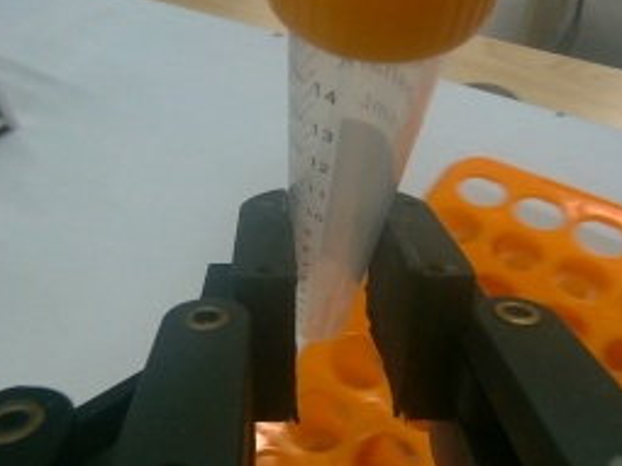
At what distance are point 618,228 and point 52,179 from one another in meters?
0.276

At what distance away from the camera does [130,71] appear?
364mm

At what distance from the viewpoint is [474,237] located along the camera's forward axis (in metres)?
0.193

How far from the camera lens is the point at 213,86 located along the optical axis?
1.144ft

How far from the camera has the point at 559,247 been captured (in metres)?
0.188

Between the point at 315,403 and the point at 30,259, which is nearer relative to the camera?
the point at 315,403

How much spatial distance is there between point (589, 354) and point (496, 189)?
0.158 metres

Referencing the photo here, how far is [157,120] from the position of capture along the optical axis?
0.325 m

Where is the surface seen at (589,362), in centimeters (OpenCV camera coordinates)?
(3.3, 1.6, 6.5)

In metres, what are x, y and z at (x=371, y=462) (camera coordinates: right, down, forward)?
(0.016, 0.061, 0.141)

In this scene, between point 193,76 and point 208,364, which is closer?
point 208,364

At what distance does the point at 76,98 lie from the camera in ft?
1.127

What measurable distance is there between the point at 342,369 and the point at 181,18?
348mm

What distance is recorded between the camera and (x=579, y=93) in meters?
0.360

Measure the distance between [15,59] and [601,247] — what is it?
393 mm

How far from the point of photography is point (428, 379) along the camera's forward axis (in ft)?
0.267

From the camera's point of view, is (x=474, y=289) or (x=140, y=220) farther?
(x=140, y=220)

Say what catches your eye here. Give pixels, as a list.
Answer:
- orange screw cap [386, 1]
